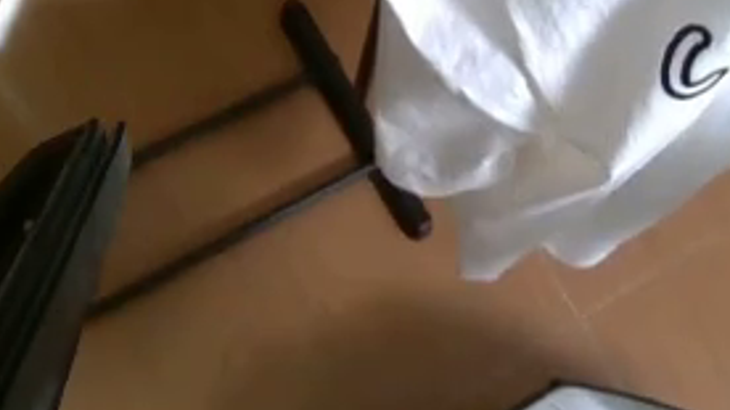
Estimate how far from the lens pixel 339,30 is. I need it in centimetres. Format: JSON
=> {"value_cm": 124.9}
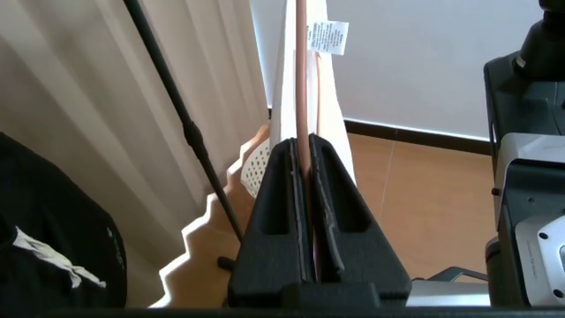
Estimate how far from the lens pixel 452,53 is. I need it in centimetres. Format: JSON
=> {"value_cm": 109.7}
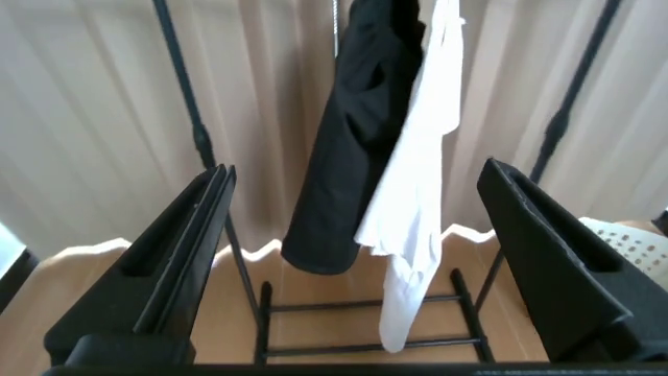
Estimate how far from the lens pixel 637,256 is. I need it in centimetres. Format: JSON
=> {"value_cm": 103.5}
